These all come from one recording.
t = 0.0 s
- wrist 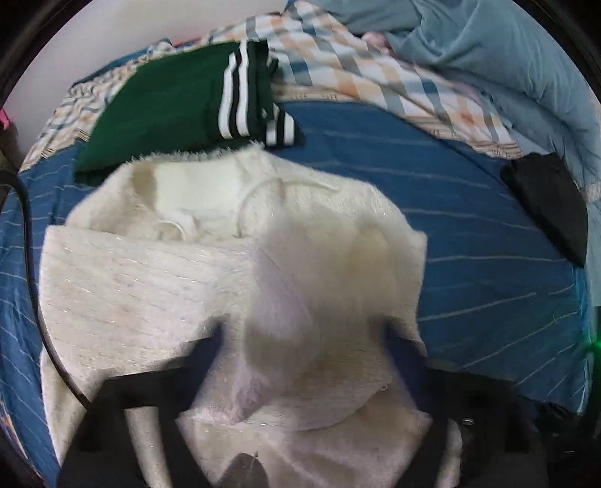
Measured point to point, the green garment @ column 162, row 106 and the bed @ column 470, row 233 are 50 cm apart.
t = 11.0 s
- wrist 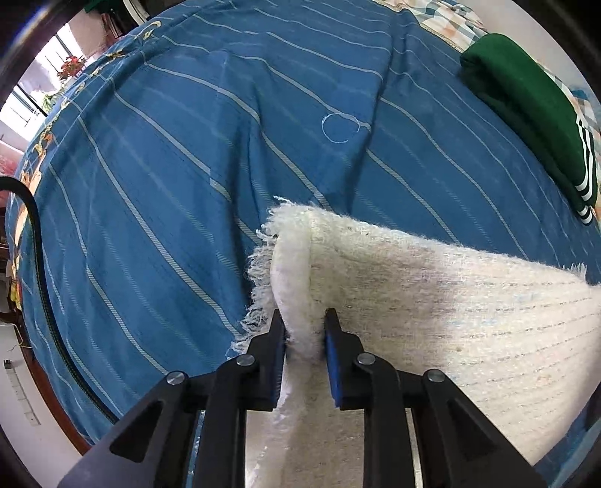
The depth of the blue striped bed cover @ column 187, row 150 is 16 cm.
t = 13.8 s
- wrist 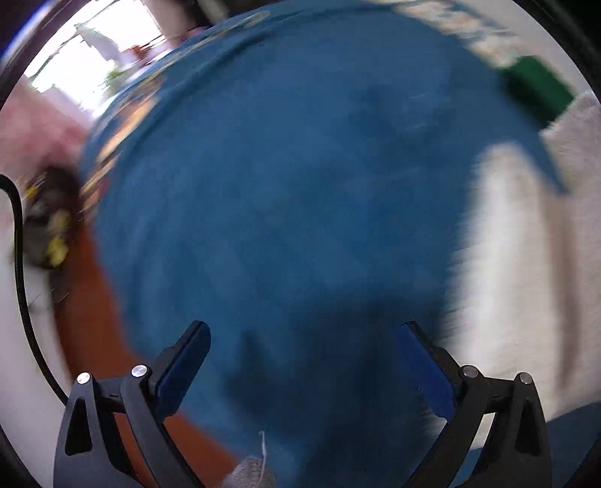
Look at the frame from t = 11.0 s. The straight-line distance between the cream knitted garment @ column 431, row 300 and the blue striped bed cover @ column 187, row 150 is 21 cm.
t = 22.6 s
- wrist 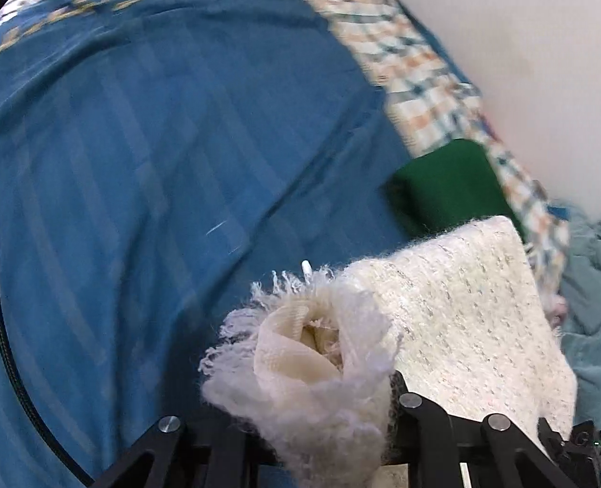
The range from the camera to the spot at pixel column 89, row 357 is 19 cm.
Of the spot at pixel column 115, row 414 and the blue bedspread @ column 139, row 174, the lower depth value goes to the spot at pixel column 115, row 414.
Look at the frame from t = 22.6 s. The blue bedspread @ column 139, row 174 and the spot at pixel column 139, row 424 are 23 cm apart.
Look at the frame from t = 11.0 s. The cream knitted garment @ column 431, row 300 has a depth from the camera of 12 cm.
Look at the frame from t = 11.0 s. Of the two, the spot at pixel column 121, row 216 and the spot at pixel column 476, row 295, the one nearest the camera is the spot at pixel column 476, row 295.
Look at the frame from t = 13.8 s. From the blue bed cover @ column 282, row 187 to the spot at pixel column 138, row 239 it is 14 cm.
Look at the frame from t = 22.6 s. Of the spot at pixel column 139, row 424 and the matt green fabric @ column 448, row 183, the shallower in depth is the spot at pixel column 139, row 424.
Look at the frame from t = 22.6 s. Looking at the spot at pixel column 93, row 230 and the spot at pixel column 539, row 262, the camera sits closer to the spot at pixel column 93, row 230.
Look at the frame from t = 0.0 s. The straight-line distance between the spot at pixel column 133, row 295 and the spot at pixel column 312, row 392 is 20 cm.
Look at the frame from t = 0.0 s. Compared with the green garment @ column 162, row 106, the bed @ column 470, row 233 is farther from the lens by 7 cm.
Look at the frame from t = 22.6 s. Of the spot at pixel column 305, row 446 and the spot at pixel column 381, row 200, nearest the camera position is the spot at pixel column 305, row 446.
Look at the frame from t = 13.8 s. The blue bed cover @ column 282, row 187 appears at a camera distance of 16 cm.
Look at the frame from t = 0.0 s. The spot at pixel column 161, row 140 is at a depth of 24 cm.
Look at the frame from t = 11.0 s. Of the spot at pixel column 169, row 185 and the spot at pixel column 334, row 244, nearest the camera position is the spot at pixel column 334, row 244.
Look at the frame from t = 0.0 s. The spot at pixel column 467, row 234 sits 30 cm from the camera.
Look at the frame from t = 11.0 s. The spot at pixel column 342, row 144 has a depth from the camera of 16 cm.
